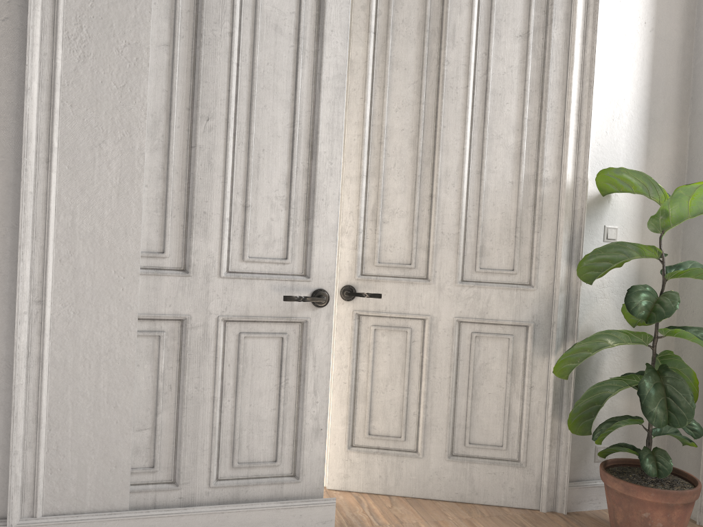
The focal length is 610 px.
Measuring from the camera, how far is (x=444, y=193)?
2.94 m

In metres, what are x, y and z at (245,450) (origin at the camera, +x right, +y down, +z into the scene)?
(-0.44, 0.76, 2.53)

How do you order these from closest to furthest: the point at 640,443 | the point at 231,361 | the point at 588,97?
1. the point at 231,361
2. the point at 588,97
3. the point at 640,443

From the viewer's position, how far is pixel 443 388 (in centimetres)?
296

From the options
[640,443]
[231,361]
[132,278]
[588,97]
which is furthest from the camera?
[640,443]

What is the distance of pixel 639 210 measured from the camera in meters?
3.00

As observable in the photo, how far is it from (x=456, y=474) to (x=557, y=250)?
118 cm

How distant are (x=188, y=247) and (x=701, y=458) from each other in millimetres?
2524

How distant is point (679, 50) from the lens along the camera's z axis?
9.94ft

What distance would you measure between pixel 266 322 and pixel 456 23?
169cm

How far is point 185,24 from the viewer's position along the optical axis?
239cm

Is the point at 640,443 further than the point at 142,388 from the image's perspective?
Yes

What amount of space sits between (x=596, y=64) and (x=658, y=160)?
1.88 ft

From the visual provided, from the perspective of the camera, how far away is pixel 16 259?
2.22 m

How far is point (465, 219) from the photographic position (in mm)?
2949

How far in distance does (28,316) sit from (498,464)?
7.07 feet

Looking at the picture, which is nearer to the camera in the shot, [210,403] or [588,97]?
[210,403]

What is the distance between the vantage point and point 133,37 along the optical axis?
2303 millimetres

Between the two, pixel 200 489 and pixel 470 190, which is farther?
pixel 470 190

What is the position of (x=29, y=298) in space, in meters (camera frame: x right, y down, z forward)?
(-1.18, 0.11, 2.22)

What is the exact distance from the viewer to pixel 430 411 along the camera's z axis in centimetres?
297

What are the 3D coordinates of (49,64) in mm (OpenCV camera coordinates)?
(-1102, -746, 2218)

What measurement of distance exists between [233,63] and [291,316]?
105cm
